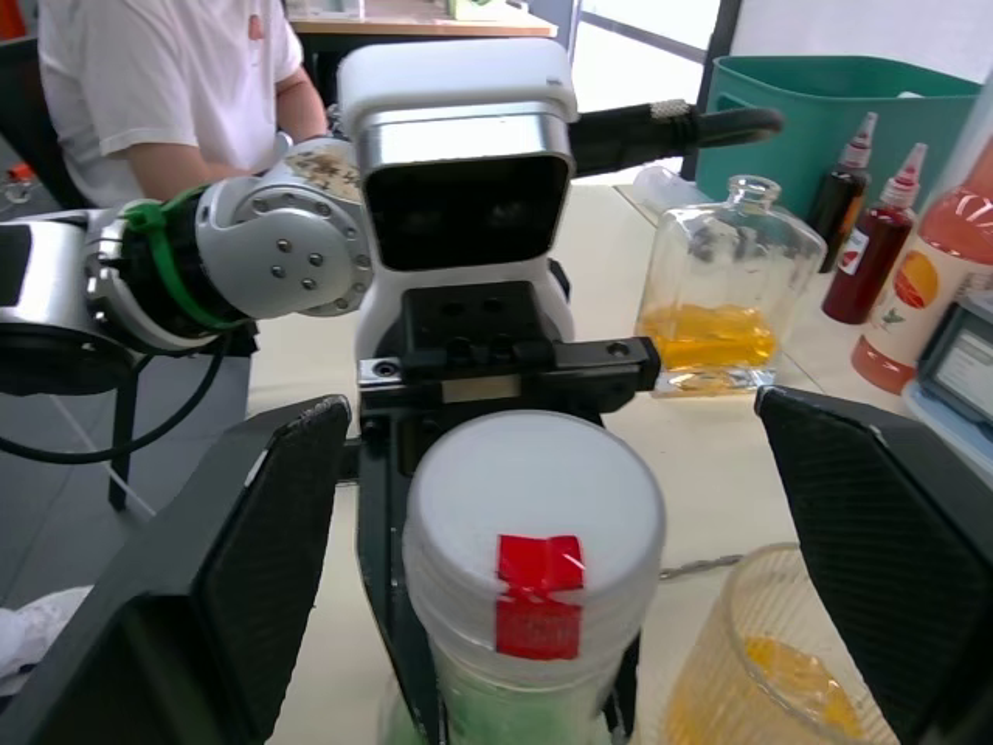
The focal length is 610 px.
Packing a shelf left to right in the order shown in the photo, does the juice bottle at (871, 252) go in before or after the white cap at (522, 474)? after
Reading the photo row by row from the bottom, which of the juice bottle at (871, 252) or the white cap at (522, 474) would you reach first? the white cap
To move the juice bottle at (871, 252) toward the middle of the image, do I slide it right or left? left
